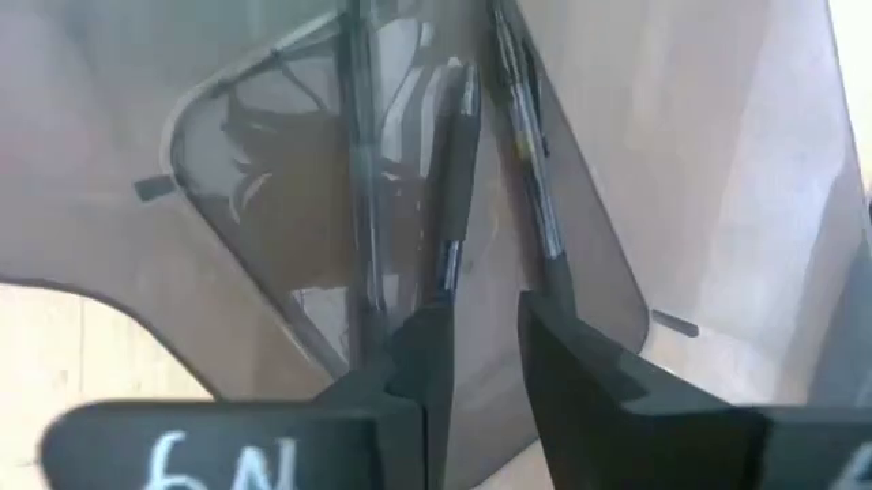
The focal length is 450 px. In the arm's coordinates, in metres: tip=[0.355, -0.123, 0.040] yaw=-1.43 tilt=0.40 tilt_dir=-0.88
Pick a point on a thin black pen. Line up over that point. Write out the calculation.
Thin black pen: at (454, 204)
Going straight down, the gripper lands at: (414, 276)
Error right in the picture ≈ 0.014 m
Error up in the picture ≈ 0.025 m
Picture right, in the arm's axes = (cos(yaw), sin(yaw)) = (cos(-1.43), sin(-1.43)) = (0.140, -0.990)
Picture up, in the arm's axes = (-sin(yaw), cos(yaw)) = (0.990, 0.140)
Move = error right · picture right + error up · picture up = 0.014 · (0.140, -0.990) + 0.025 · (0.990, 0.140) = (0.027, -0.010) m
Goal = tip + move = (0.355, -0.123) + (0.027, -0.010) = (0.382, -0.133) m
Distance to move = √(0.027² + (-0.010)²) = 0.029 m
Lined up before the move (within 0.02 m)? 0.029 ≥ 0.02, so no
